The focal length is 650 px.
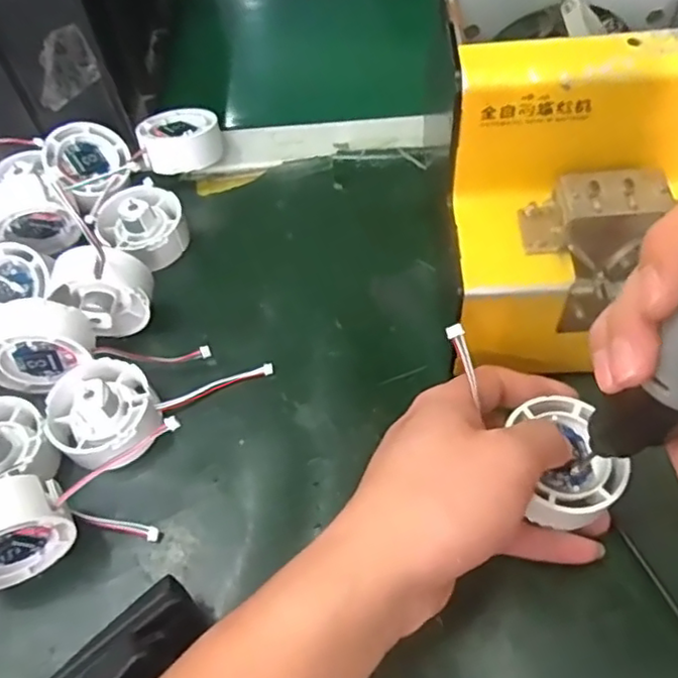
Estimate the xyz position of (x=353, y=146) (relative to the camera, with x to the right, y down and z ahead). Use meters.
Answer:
(0.010, -0.136, 0.457)

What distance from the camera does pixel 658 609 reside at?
274 mm

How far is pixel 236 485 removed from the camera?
0.323 metres

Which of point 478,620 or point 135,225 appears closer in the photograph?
point 478,620

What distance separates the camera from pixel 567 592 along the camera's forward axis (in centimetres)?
28.3

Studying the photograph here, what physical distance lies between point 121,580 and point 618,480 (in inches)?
9.12

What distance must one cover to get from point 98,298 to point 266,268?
0.336 feet

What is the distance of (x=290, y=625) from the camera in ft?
0.699

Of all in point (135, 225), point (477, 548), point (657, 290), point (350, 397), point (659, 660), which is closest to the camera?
point (657, 290)

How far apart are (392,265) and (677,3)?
193 mm

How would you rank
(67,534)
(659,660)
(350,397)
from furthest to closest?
1. (350,397)
2. (67,534)
3. (659,660)

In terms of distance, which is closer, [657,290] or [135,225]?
[657,290]

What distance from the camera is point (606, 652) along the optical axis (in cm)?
27.0

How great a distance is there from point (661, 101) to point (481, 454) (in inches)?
6.31

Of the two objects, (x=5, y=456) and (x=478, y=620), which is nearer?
(x=478, y=620)

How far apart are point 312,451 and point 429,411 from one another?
9.1 centimetres

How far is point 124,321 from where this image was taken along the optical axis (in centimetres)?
37.7

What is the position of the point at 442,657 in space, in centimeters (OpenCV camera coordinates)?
(4.3, 13.4, 27.1)

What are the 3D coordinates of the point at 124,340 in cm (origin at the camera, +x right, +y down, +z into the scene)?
(-12.5, 0.1, 37.8)

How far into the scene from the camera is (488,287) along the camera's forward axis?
283 millimetres

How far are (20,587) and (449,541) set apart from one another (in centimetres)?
21.3

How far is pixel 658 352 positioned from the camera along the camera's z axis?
0.192 metres

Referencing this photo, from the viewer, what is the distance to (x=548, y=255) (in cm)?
28.6
